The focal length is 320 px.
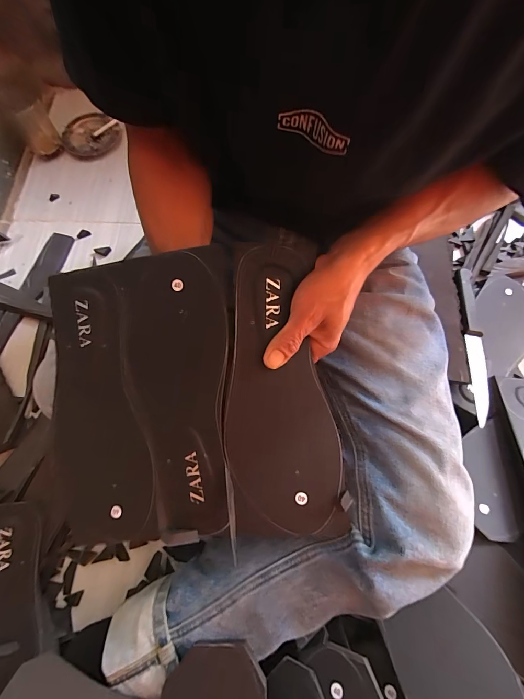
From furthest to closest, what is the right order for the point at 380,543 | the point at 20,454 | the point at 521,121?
the point at 20,454
the point at 380,543
the point at 521,121

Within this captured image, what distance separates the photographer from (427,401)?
0.990 feet

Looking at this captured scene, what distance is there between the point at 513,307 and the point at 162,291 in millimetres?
548

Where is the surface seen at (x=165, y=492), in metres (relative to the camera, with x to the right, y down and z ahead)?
(-0.089, 0.132, 0.293)

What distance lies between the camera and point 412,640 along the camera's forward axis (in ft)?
1.01

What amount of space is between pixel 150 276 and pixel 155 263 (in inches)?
0.48

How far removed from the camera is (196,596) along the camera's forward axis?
0.32 m

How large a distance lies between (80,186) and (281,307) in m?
0.59

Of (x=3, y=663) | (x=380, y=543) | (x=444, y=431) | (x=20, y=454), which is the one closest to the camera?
(x=380, y=543)

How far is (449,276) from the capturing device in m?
0.52

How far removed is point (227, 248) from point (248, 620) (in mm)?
350

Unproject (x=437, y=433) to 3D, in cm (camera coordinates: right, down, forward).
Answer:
(15.8, 7.6, 28.5)

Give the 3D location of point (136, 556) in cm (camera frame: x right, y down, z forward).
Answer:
(-16.7, 27.6, 42.2)

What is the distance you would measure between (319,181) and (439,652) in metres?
0.47

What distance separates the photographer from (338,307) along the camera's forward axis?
0.887ft

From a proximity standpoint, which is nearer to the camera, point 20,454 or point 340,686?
point 340,686

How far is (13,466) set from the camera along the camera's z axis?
430mm

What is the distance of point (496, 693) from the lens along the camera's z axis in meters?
0.28

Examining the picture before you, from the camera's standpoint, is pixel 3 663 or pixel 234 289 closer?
pixel 234 289

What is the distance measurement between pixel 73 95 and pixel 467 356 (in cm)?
97.7

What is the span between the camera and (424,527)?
10.01 inches

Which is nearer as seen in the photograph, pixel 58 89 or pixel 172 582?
pixel 172 582

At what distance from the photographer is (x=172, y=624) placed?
1.049ft
